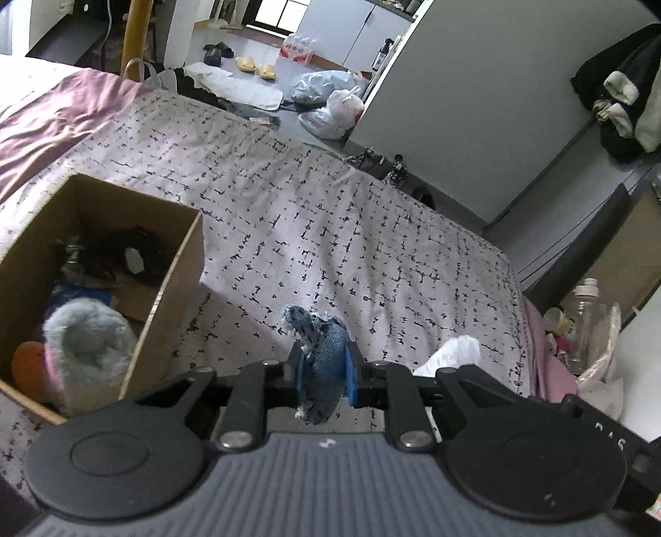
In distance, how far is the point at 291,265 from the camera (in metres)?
0.37

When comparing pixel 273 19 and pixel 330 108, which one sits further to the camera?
pixel 273 19

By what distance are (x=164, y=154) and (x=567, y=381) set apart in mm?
811

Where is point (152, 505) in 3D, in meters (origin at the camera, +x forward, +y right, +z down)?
(0.035, -0.030, 0.039)

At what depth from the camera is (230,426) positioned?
6.5 centimetres

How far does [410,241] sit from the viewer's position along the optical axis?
49.0 centimetres

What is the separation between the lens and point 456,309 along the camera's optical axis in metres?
0.44

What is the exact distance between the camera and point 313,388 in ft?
0.44

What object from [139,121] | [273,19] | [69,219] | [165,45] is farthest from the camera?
[273,19]

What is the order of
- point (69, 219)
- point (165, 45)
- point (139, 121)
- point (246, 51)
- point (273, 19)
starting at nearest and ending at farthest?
point (69, 219) → point (139, 121) → point (165, 45) → point (246, 51) → point (273, 19)

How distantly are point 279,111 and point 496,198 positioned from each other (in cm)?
122.9

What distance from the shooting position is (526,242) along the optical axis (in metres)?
1.21

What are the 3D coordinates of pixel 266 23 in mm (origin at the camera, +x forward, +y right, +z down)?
(2216, -589, -2480)

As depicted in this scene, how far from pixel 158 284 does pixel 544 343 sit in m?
0.65

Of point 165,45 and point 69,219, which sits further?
point 165,45

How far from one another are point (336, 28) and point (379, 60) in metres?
0.98

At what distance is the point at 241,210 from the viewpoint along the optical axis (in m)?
0.38

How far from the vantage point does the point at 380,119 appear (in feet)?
4.24

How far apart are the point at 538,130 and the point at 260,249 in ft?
4.73

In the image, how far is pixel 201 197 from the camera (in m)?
0.37

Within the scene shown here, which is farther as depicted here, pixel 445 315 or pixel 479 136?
pixel 479 136

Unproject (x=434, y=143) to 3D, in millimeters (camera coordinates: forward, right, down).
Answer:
(1312, 515, -634)

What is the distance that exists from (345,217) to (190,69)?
1.66 m
